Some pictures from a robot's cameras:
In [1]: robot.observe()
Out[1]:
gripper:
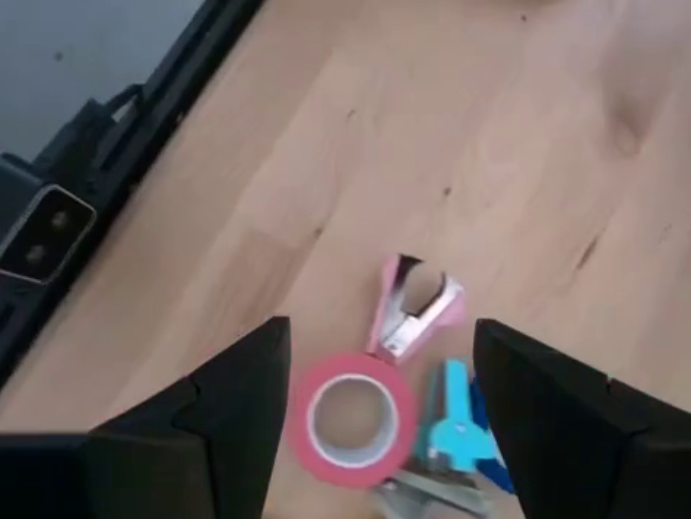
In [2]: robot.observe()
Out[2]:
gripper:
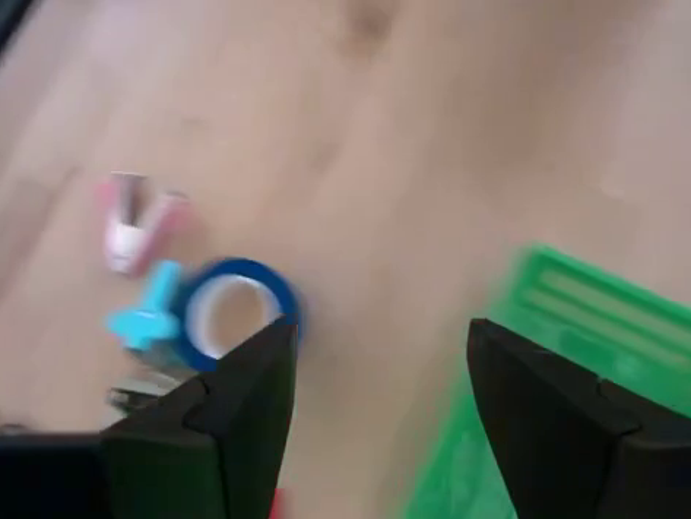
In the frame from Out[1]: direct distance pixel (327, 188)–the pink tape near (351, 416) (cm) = 12.1
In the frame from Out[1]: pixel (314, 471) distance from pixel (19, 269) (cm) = 15.6
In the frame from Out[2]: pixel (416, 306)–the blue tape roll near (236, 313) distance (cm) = 9.9
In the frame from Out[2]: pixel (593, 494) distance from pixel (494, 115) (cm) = 24.4
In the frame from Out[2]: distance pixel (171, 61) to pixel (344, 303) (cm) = 18.8
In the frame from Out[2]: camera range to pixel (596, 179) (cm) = 25.9
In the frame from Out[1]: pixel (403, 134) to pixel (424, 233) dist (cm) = 5.7
